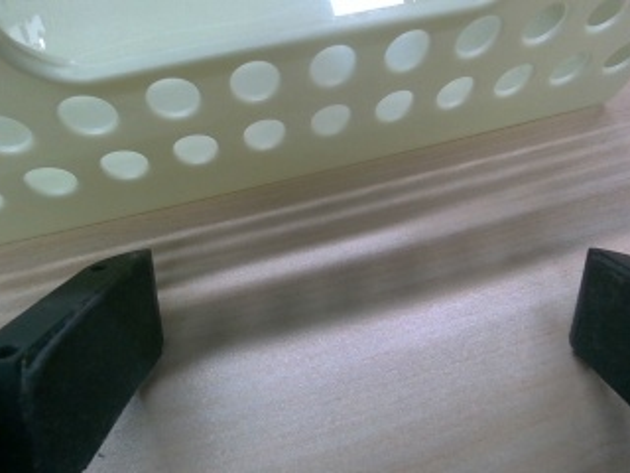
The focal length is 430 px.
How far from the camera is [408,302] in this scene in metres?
0.101

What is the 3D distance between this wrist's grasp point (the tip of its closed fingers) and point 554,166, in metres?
0.061

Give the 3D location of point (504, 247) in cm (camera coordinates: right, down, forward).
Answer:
(4.8, 0.3, 10.7)

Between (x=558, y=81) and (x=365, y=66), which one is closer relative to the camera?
(x=365, y=66)

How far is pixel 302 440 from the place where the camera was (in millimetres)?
88

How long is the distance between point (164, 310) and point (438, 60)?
82 mm

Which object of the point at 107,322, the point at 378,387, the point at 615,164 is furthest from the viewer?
the point at 615,164

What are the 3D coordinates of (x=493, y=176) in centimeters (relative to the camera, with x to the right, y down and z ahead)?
(4.9, -1.6, 11.6)

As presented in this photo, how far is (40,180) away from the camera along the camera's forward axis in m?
0.087

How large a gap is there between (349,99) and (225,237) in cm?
4.6

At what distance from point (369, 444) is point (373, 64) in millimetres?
76

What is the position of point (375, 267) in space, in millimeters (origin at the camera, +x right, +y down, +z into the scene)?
(15, 8, 105)

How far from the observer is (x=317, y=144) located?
0.102m

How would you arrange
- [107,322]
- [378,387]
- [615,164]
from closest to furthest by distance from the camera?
[107,322] < [378,387] < [615,164]

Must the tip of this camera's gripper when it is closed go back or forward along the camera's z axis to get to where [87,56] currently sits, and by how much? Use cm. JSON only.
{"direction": "forward", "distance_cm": 2.7}

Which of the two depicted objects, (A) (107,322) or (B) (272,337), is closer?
(A) (107,322)

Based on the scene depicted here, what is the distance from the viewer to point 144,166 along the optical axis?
0.301ft

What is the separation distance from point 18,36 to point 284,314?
5.26 inches

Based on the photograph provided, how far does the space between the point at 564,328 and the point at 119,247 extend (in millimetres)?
109

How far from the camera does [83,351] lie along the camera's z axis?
6.4 centimetres

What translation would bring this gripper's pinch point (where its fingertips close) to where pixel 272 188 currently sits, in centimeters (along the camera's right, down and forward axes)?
(-2.3, -2.1, 0.2)

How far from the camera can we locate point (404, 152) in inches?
4.72

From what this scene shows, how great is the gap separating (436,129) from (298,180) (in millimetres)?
38

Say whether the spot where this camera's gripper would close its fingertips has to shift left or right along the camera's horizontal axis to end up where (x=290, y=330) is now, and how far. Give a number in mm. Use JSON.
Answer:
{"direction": "left", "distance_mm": 17}

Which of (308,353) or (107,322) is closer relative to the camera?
(107,322)

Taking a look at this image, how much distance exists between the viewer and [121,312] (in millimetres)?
74

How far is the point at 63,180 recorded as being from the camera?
0.089m
